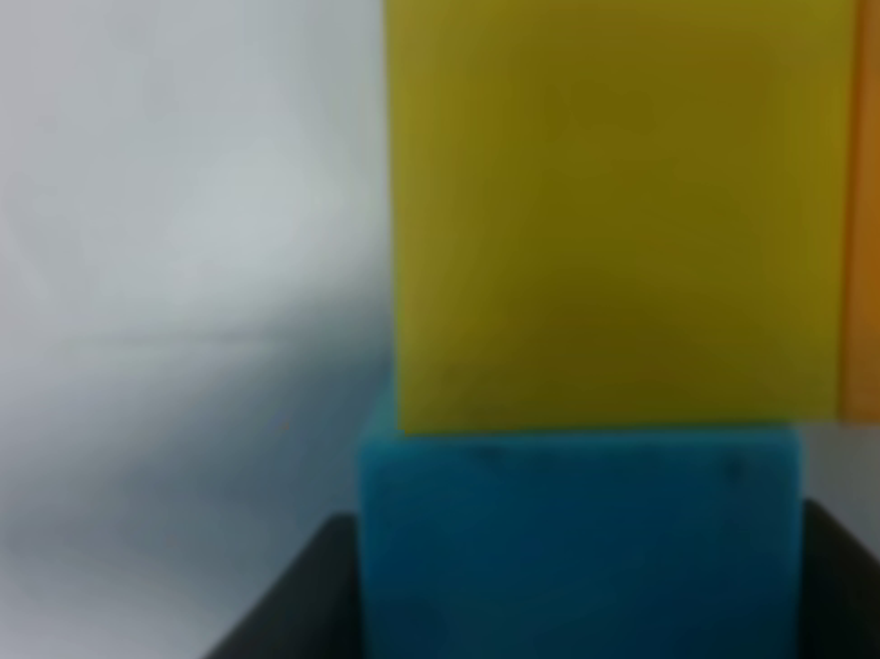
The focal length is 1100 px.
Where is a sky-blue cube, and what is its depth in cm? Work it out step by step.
Location: (579, 566)
Endpoints: (362, 569), (799, 569)
Apparent size = 799 - 362 = 437 px
Actual size ≈ 3.9 cm
Depth = focal length * actual size / apparent size = 1100 * 3.9 / 437 = 9.8 cm
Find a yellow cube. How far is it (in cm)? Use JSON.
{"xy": [615, 197], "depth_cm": 9.5}
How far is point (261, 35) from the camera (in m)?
0.126
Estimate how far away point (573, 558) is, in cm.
9.7
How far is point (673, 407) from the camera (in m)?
0.097
